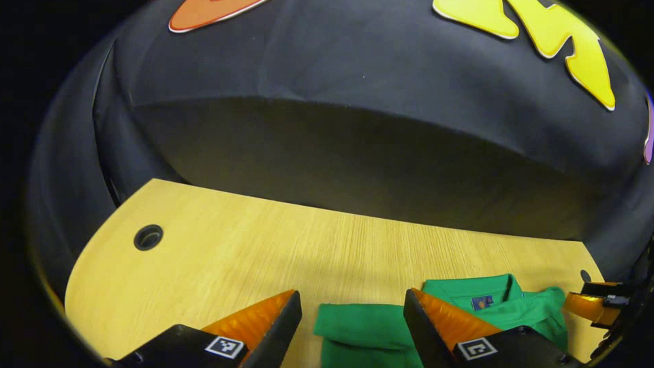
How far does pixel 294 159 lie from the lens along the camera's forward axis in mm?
299

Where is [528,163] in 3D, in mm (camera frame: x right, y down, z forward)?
(281, -44, 209)

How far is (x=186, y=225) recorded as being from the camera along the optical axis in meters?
0.29

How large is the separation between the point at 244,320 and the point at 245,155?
0.869 ft

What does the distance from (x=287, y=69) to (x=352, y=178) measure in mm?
186

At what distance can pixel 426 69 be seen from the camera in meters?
0.18

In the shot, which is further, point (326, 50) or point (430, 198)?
point (430, 198)

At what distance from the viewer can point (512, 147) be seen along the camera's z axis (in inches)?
8.10

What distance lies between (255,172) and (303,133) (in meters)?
0.11

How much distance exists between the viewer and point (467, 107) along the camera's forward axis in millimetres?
201

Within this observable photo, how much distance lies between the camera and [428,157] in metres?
0.26

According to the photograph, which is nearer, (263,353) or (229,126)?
(263,353)

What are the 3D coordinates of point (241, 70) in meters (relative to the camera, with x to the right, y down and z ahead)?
(-0.110, -0.160, 0.220)

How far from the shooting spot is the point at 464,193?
0.27 meters

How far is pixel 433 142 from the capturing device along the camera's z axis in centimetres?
24.1

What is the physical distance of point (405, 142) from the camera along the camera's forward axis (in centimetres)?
25.1

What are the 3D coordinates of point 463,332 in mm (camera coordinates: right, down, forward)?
(64, 81, 66)

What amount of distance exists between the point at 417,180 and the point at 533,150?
0.611 ft

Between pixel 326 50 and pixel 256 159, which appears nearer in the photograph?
pixel 326 50

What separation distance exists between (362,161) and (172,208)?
34.3cm

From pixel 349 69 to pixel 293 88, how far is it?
0.07 meters

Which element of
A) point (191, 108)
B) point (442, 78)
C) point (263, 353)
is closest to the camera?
point (263, 353)

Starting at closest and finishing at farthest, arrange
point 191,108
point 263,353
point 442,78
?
point 263,353, point 442,78, point 191,108
